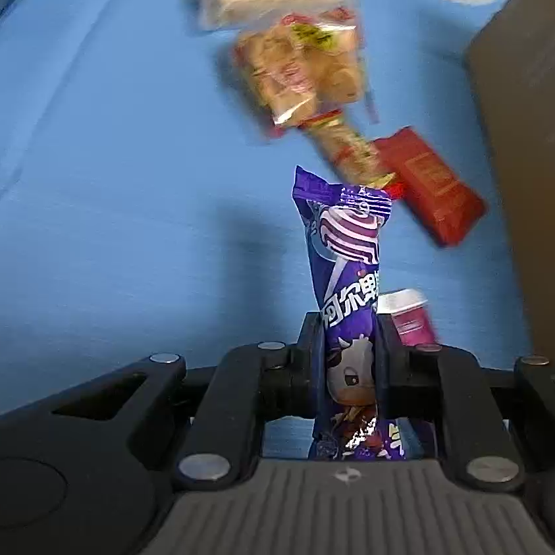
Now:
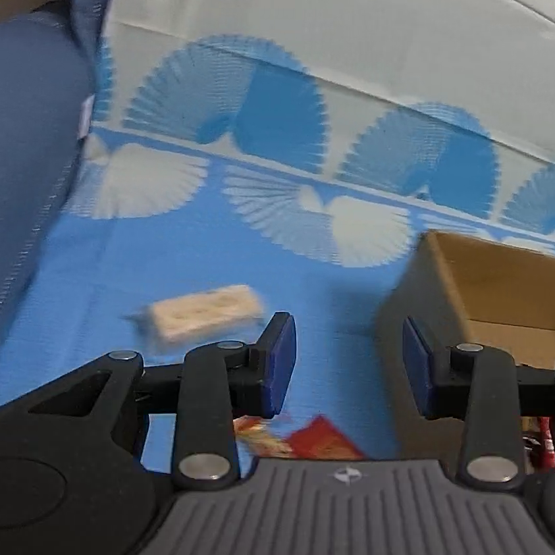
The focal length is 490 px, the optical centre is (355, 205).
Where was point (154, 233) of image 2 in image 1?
out of view
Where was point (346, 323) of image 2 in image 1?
[435, 45]
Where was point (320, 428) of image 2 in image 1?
[411, 141]
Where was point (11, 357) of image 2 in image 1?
[14, 26]
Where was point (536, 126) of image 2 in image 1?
out of view
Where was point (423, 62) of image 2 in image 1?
out of view
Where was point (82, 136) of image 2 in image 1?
out of view
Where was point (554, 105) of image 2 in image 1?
out of view
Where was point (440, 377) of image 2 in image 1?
on the gripper
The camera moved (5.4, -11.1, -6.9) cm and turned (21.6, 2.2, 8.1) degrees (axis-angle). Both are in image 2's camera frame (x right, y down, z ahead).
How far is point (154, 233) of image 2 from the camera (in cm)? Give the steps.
In image 1: out of view, so can't triangulate
Depth ≈ 51.2 cm
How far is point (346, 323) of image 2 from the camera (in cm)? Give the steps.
In image 1: (435, 45)
Lens distortion: too large to triangulate
Depth ≈ 50.5 cm
